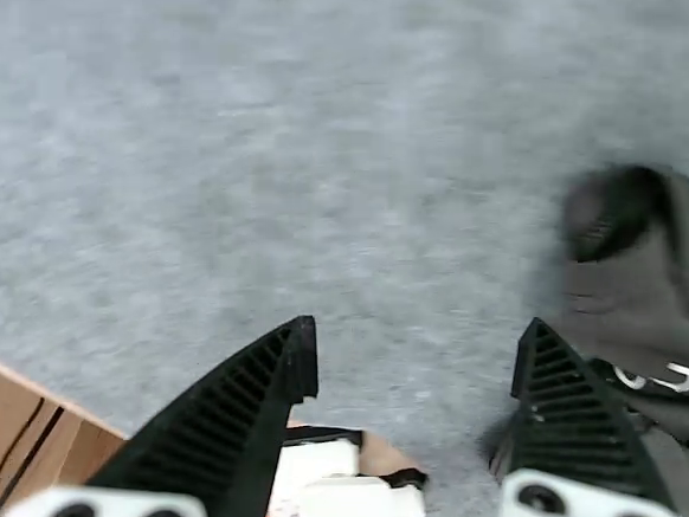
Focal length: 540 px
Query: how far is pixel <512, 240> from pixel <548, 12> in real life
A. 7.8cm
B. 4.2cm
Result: A. 7.8cm
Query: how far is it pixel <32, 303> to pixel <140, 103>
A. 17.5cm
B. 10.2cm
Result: B. 10.2cm
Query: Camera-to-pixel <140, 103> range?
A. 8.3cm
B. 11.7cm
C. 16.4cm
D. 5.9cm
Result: C. 16.4cm
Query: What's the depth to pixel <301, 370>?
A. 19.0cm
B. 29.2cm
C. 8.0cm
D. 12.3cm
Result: D. 12.3cm
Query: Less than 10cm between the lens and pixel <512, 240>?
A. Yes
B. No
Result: B. No
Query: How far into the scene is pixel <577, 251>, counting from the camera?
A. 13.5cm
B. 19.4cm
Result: B. 19.4cm
